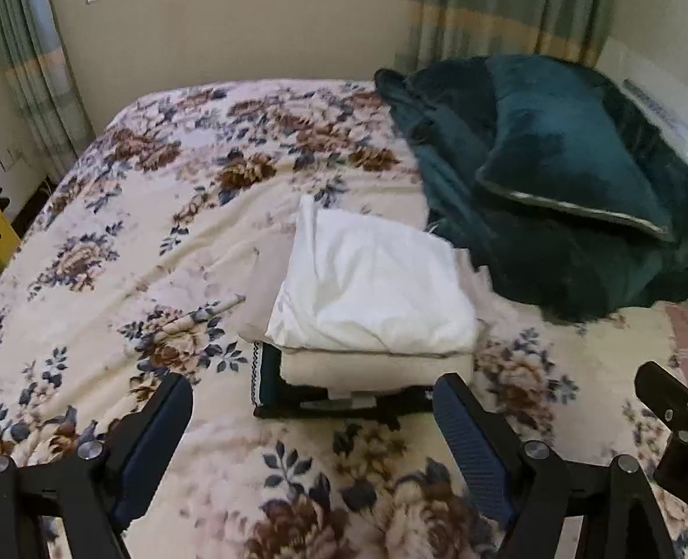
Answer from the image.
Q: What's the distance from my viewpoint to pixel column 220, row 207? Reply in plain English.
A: The camera is 69.4 centimetres from pixel column 220, row 207.
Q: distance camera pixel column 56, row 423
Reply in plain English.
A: About 38.2 centimetres from the camera.
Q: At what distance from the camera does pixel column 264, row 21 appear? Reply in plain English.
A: 110.4 centimetres, roughly.
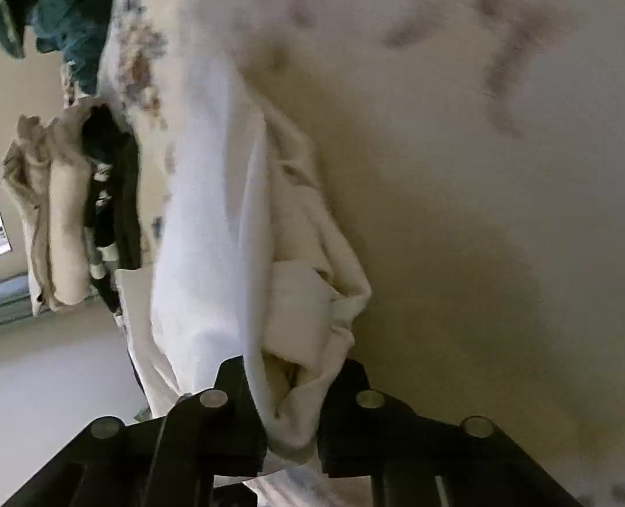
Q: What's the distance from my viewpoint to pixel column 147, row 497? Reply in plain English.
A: The camera is 4.7 centimetres from pixel column 147, row 497.
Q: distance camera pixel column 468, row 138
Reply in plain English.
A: About 9.1 centimetres from the camera.
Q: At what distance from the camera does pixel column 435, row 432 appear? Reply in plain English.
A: 6.9 centimetres, roughly.
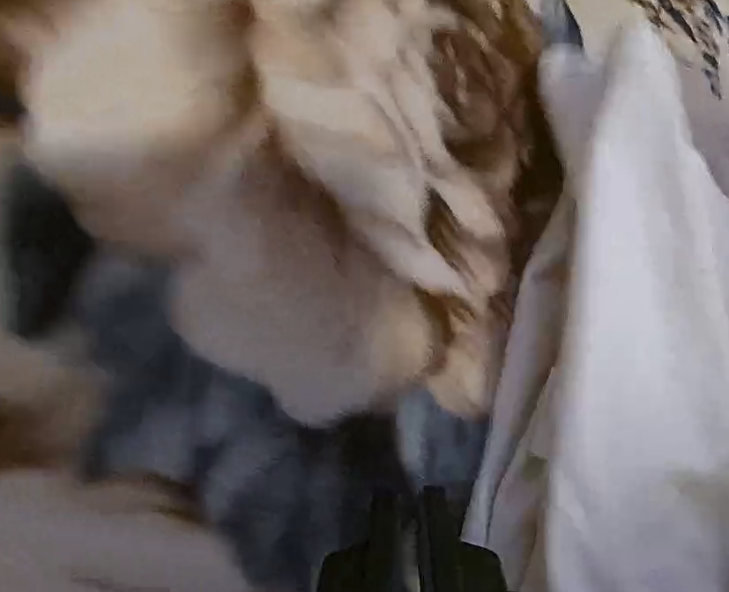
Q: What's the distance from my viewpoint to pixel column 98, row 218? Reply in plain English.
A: The camera is 10.7 centimetres from pixel column 98, row 218.
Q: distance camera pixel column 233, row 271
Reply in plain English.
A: About 12.1 centimetres from the camera.
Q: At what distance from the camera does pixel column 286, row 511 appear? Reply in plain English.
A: 11.9 centimetres, roughly.
